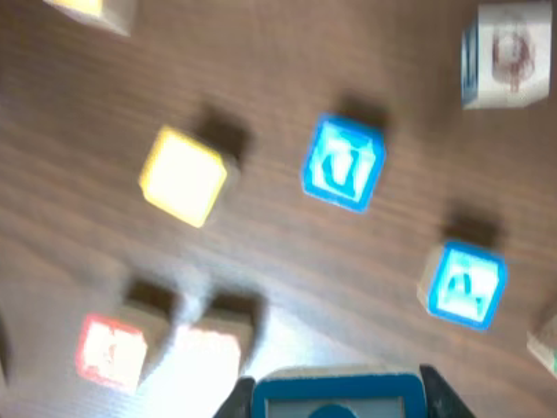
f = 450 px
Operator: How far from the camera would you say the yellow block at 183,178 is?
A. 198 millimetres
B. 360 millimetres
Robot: A
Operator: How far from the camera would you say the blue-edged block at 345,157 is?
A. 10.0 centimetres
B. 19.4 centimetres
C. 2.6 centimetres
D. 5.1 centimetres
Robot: B
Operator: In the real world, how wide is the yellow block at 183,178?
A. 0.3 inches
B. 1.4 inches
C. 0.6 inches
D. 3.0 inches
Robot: B
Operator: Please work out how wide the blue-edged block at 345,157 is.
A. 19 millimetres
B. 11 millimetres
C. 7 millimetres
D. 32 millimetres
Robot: D
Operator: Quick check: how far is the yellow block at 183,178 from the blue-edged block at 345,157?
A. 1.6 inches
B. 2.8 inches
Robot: B
